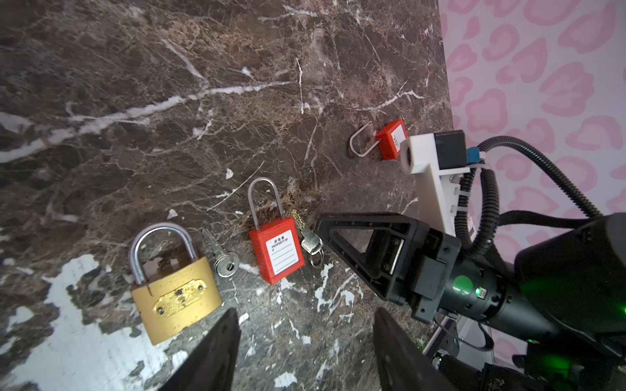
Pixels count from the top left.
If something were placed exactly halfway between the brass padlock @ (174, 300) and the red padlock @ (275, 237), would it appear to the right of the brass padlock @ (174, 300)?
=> yes
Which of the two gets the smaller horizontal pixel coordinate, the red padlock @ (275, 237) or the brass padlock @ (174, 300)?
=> the brass padlock
